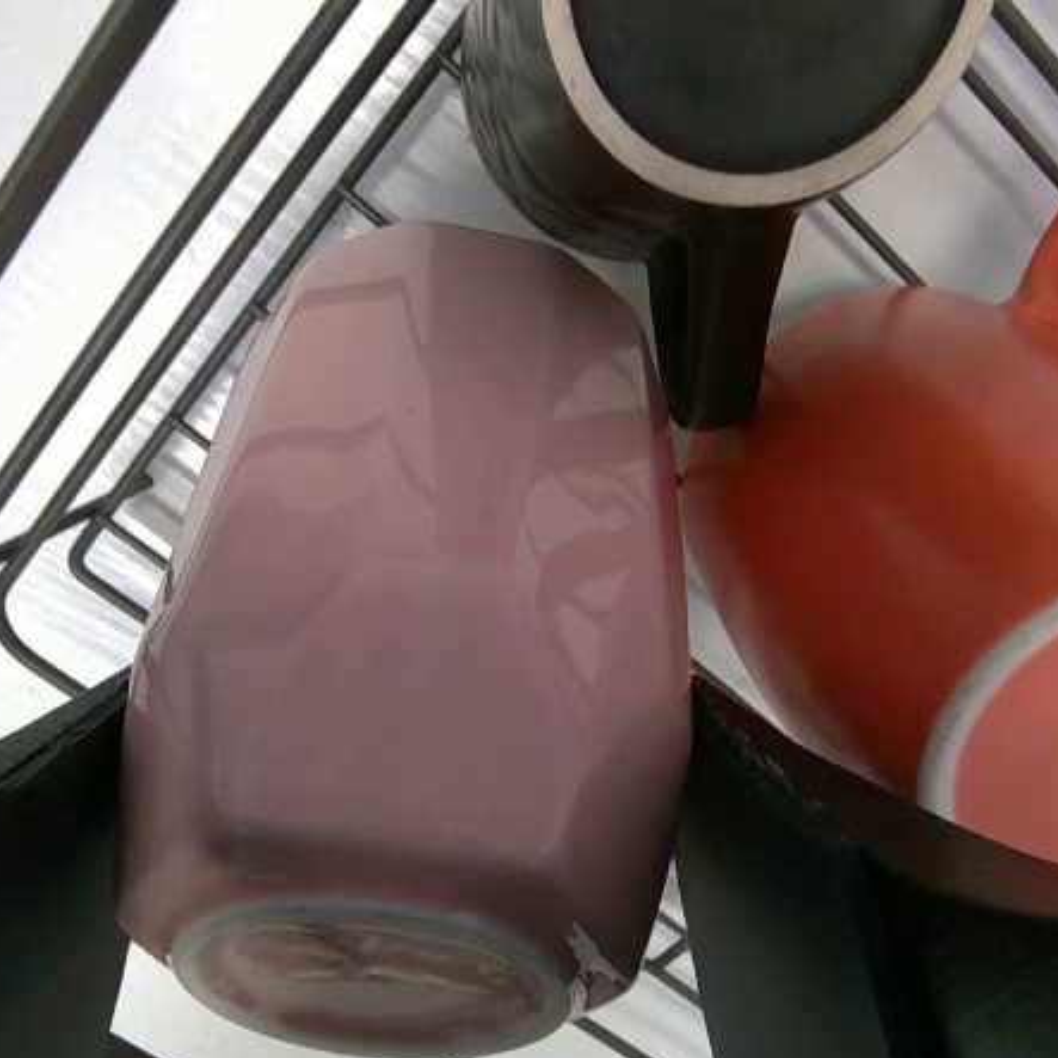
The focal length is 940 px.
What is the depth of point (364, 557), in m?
0.112
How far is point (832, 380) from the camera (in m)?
0.156
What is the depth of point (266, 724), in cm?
10.3
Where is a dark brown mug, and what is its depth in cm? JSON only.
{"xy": [662, 132], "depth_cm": 10.5}
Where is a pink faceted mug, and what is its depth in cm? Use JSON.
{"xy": [407, 729], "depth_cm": 10.3}
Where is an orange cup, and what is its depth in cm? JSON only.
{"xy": [954, 536], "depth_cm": 11.7}
